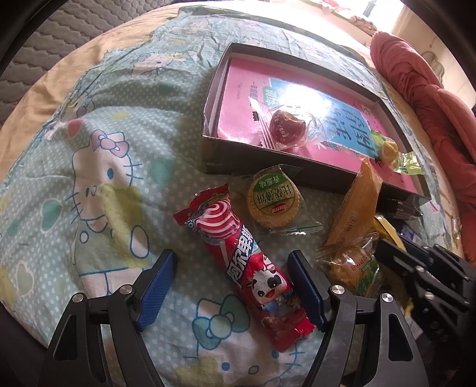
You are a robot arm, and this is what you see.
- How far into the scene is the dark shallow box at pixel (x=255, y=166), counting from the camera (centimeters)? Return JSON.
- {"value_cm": 12.7}
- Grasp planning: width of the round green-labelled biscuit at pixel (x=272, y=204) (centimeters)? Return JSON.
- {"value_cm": 3.3}
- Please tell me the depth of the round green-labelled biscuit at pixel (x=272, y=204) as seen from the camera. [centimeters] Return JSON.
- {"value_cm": 11.1}
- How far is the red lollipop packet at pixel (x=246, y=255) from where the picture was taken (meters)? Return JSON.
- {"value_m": 0.096}
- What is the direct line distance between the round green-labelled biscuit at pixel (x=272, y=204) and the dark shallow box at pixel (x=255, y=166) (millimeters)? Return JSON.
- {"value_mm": 32}
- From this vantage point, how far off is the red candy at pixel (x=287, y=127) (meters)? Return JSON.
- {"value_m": 0.133}
